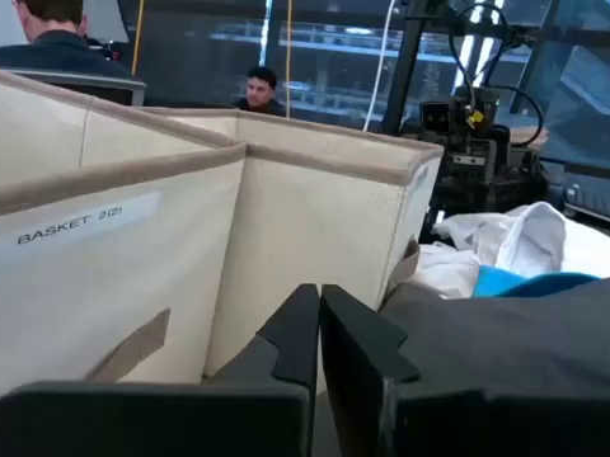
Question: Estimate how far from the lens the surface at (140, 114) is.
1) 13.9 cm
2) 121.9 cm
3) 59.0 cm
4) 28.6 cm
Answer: 4

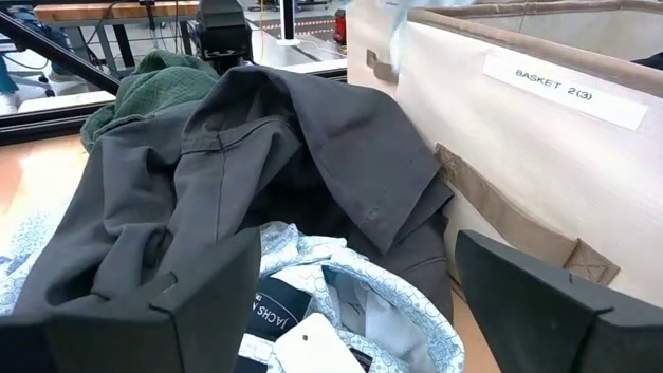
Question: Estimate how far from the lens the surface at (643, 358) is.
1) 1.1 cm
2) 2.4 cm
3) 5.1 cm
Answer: 3

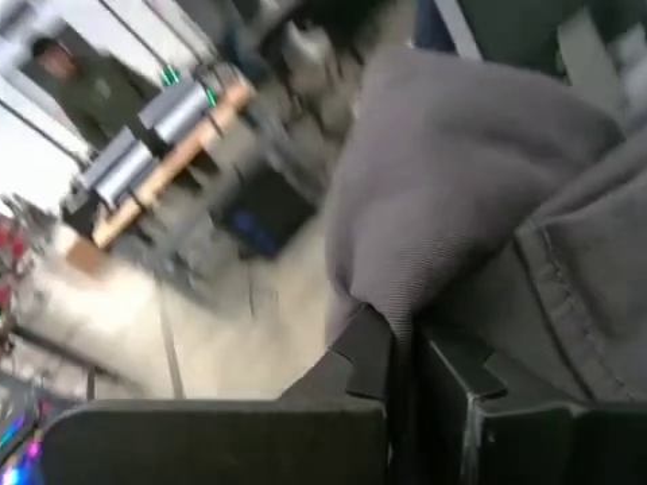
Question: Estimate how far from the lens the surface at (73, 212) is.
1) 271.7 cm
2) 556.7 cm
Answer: 1

